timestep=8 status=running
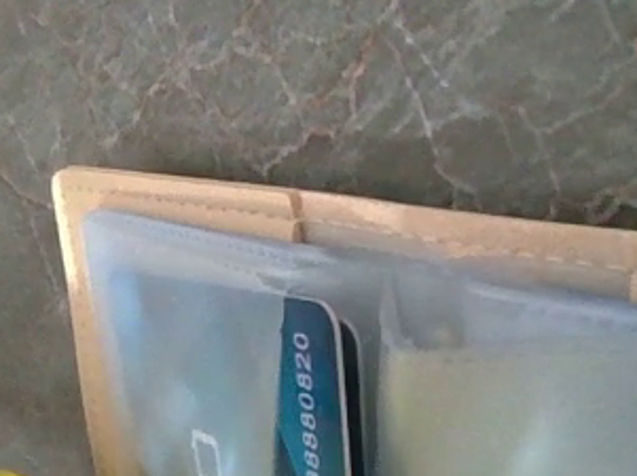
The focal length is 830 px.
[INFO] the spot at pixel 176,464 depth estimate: 13.7 cm.
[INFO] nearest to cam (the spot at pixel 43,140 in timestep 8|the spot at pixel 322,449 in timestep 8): The spot at pixel 322,449 in timestep 8.
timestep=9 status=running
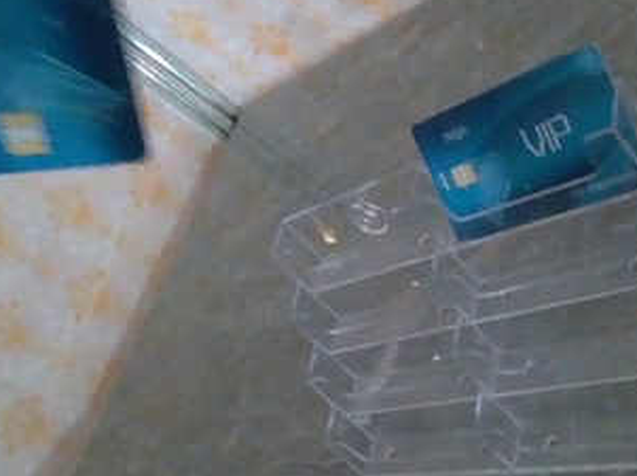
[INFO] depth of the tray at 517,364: 37.8 cm.
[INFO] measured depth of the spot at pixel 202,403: 61.3 cm.
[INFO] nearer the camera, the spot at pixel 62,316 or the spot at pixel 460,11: The spot at pixel 460,11.
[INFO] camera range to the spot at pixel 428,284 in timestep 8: 9.8 cm.
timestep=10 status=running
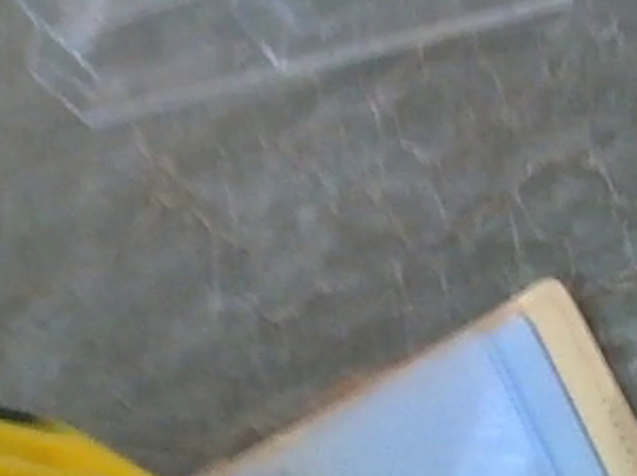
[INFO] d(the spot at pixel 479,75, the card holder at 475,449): 10.5 cm.
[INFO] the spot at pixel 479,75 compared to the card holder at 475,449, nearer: The card holder at 475,449.
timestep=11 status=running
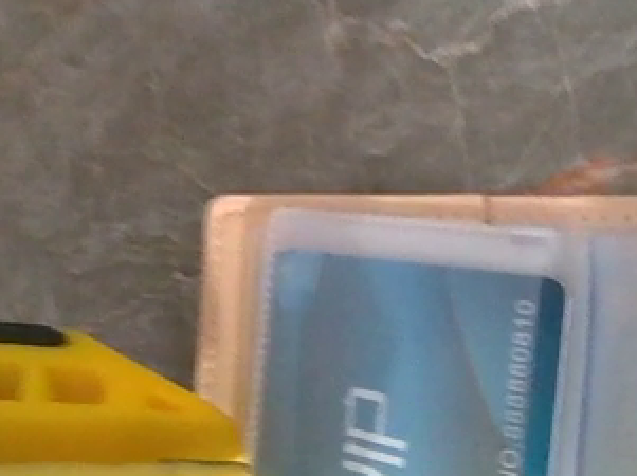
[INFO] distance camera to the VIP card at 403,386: 12.9 cm.
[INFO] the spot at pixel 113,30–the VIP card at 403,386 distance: 11.9 cm.
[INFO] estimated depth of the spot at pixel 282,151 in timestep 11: 16.2 cm.
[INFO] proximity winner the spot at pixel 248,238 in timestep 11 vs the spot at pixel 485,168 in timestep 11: The spot at pixel 485,168 in timestep 11.
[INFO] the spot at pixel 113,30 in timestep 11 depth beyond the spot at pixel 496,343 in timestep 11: 7.9 cm.
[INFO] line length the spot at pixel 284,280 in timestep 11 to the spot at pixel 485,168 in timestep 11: 4.0 cm.
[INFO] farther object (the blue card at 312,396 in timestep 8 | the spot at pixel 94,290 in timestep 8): The spot at pixel 94,290 in timestep 8.
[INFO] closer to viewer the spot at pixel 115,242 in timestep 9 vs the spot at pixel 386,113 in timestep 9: The spot at pixel 386,113 in timestep 9.
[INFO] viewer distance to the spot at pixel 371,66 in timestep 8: 10.3 cm.
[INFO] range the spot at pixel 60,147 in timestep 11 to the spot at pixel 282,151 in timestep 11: 7.5 cm.
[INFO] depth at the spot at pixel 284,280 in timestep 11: 14.7 cm.
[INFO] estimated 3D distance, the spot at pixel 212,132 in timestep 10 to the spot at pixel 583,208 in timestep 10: 13.8 cm.
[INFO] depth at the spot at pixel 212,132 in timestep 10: 28.8 cm.
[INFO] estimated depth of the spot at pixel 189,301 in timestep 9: 73.7 cm.
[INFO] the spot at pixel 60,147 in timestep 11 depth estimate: 21.0 cm.
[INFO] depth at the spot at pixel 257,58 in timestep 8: 11.7 cm.
